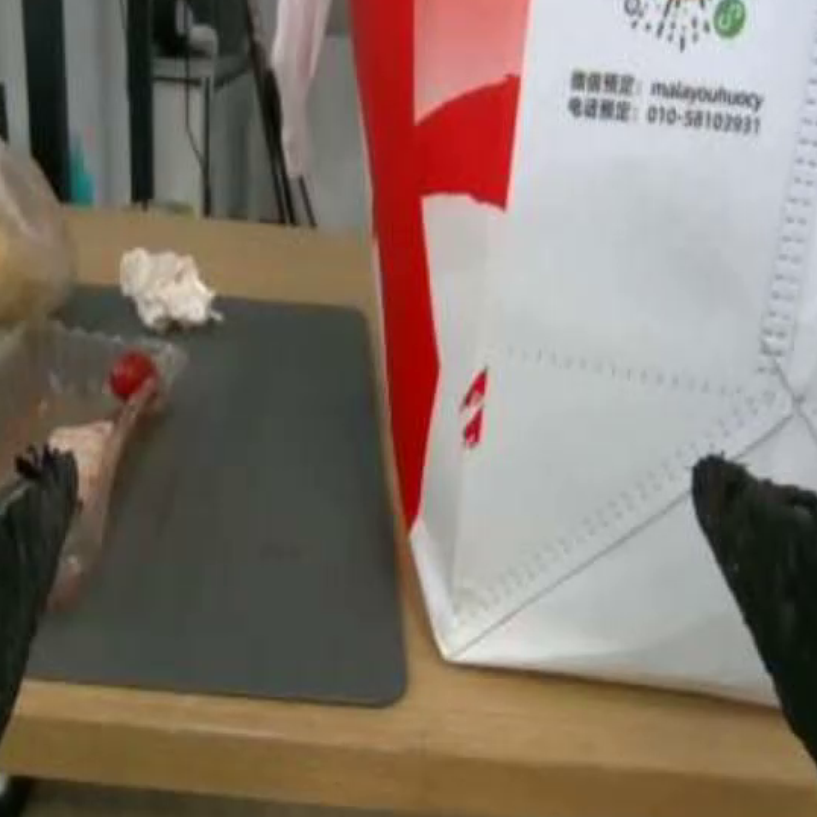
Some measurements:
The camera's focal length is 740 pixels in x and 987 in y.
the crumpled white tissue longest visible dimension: 6.8 cm
